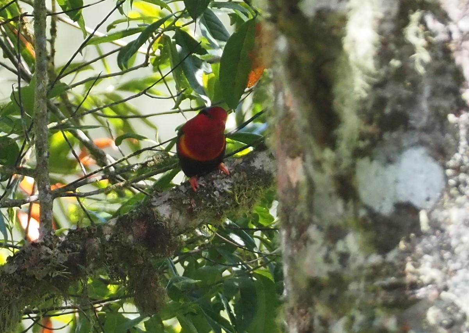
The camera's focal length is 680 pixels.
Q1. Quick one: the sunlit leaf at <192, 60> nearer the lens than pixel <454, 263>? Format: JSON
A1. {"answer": false}

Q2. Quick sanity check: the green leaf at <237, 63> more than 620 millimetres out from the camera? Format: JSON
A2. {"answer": true}

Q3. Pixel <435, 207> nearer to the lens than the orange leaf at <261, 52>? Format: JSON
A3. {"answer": true}

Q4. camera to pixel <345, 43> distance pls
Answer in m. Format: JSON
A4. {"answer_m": 0.768}

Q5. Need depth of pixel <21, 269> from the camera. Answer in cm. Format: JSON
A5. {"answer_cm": 127.1}

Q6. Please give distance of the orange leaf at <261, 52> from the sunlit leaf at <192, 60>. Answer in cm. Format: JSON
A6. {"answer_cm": 48.0}

